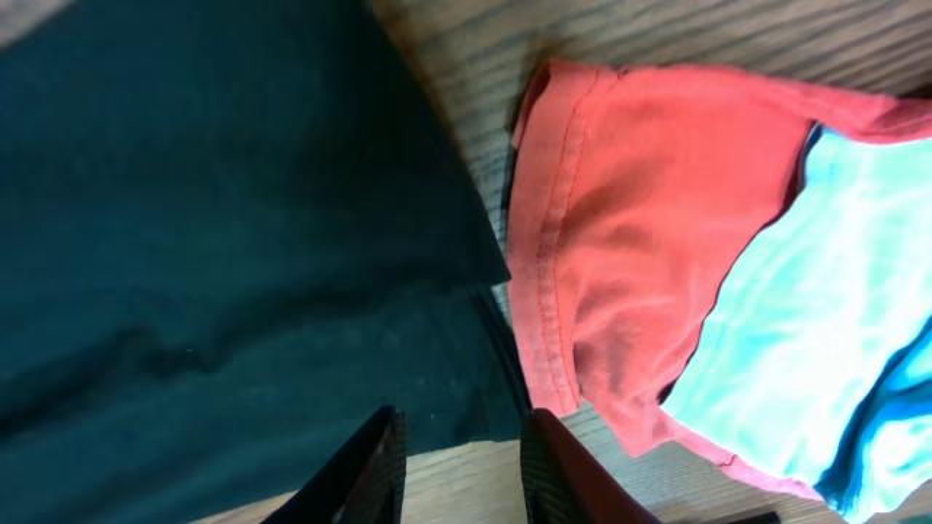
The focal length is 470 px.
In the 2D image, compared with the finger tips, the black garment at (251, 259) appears higher.
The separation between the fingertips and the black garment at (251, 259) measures 0.11 meters.
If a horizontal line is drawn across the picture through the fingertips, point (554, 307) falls above it.
